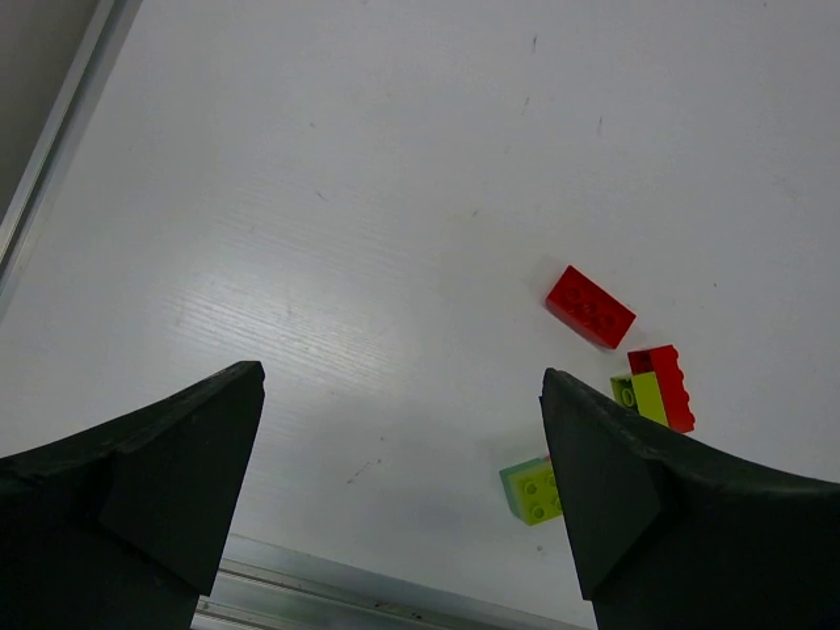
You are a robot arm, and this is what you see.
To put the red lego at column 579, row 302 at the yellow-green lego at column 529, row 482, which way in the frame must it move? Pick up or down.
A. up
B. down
B
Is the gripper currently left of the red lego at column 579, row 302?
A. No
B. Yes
B
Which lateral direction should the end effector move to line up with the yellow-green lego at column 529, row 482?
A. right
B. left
A
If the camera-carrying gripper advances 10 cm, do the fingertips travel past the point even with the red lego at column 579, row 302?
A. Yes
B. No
B
